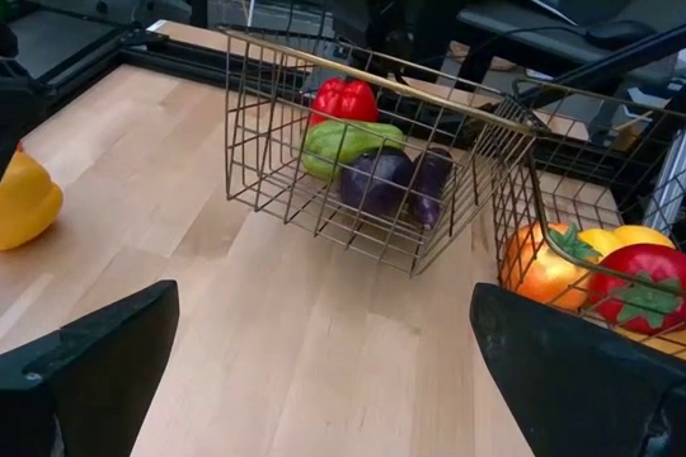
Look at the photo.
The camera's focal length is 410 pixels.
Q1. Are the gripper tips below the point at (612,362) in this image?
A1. No

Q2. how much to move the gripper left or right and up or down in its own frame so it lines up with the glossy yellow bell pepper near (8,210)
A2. Left 24.3 cm / down 4.3 cm

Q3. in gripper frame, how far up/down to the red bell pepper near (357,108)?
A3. Up 3.3 cm

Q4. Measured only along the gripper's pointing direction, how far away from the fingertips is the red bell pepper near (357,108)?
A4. Approx. 30.5 cm

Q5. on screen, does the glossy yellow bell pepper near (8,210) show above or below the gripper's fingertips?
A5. Above

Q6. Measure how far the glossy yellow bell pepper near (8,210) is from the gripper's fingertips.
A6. Approx. 33.6 cm

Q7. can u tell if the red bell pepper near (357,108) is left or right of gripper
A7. Right

